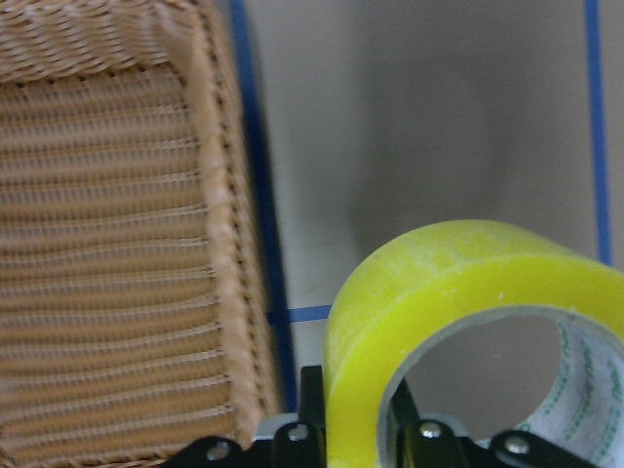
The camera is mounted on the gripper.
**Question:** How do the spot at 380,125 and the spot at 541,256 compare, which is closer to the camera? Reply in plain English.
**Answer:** I'd say the spot at 541,256.

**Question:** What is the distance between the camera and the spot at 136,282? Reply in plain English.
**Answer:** Maybe 30.7 cm.

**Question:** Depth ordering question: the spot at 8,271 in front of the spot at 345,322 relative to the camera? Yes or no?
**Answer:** No

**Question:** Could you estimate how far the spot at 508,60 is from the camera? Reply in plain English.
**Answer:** It's 30.9 cm away.

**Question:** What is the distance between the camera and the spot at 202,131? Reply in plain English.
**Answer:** Estimated at 27.4 cm.

